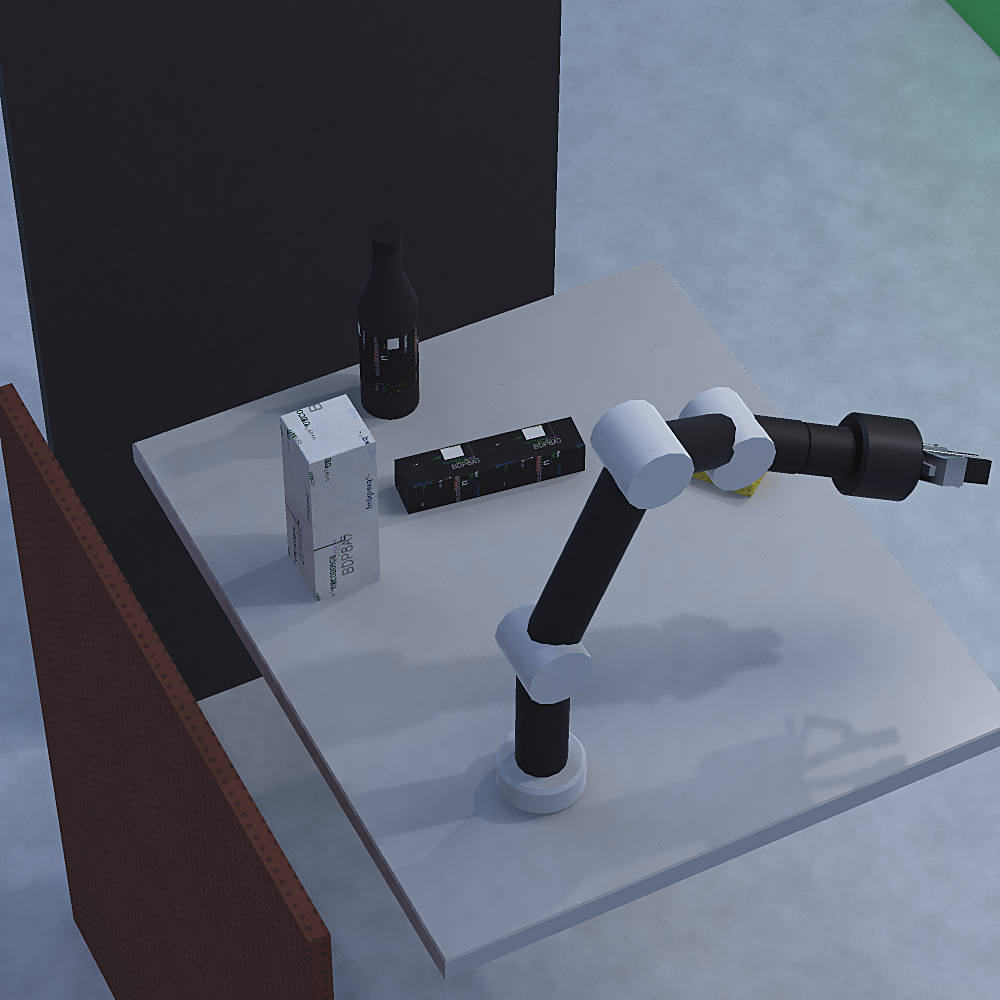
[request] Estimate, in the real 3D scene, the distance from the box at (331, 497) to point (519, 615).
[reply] 0.28 m
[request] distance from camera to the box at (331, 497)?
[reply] 3.08 m
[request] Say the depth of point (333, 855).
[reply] 3.91 m
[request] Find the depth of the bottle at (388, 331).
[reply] 3.25 m
